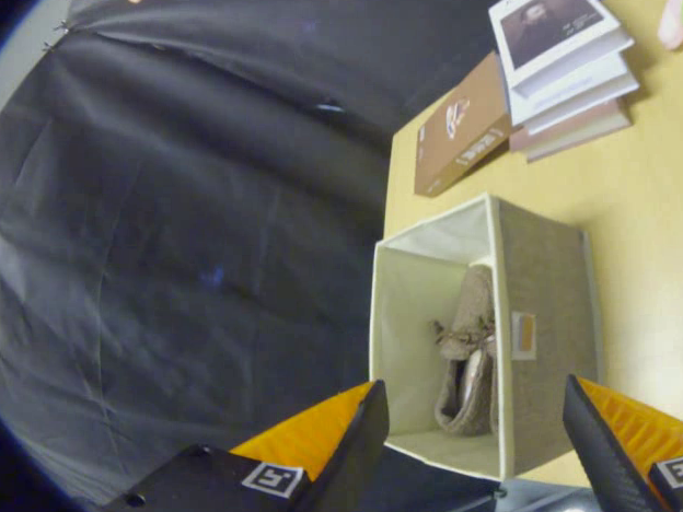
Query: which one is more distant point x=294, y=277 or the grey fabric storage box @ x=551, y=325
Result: point x=294, y=277
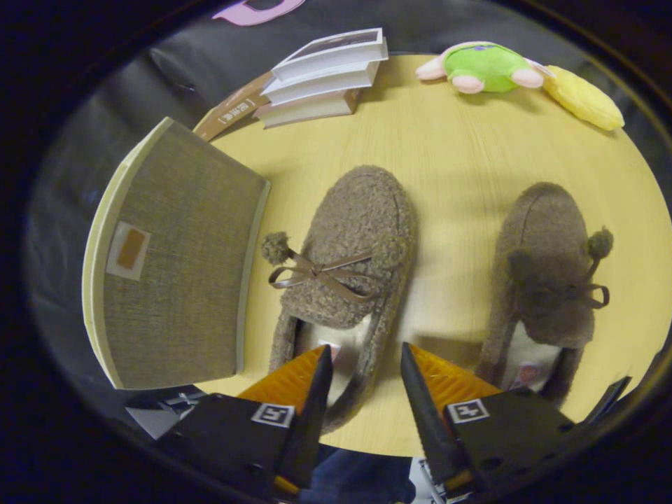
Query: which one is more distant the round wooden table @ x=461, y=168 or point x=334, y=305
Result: the round wooden table @ x=461, y=168
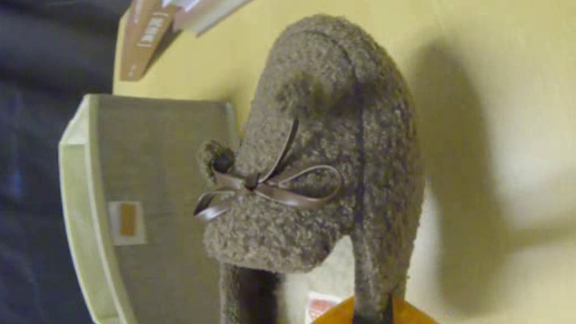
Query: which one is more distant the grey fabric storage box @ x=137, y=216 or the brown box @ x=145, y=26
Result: the brown box
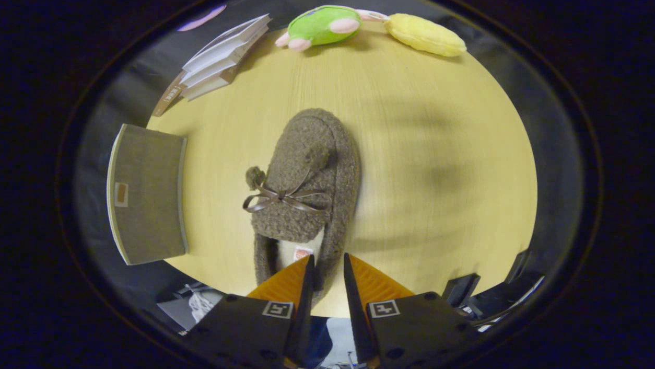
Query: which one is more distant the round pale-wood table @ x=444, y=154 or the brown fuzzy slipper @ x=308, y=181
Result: the round pale-wood table
